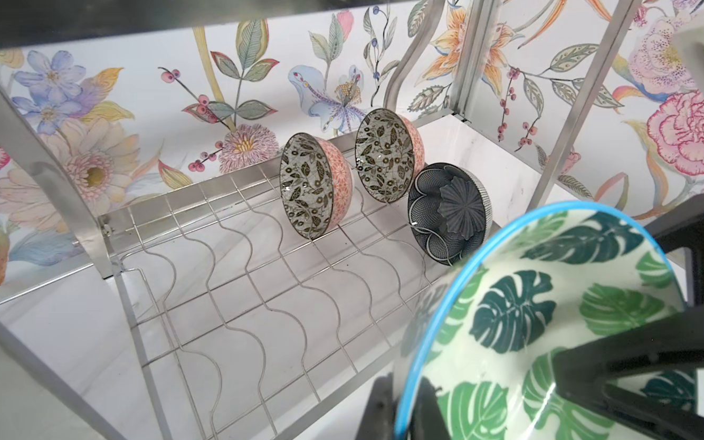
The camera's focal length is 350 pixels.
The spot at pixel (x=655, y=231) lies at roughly 14 centimeters from the camera.
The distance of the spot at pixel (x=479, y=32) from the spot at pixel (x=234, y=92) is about 47 centimeters.
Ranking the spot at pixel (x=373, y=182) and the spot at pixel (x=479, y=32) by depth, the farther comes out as the spot at pixel (x=479, y=32).
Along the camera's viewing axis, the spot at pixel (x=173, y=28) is 9 centimeters out.
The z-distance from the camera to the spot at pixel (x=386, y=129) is 50 centimeters.
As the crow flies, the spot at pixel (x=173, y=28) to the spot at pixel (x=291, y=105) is 49 centimeters.
